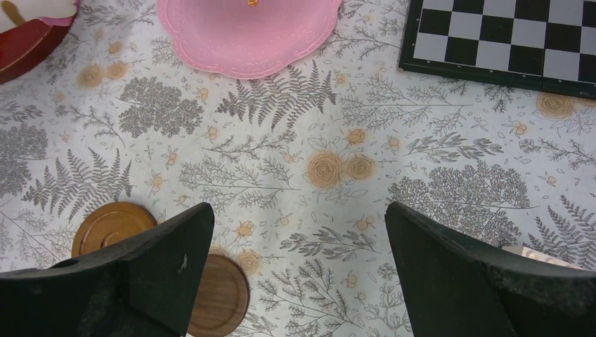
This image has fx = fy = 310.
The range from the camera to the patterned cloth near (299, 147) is 37.4 centimeters.
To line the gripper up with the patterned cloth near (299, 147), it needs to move 0.2 centimeters left.
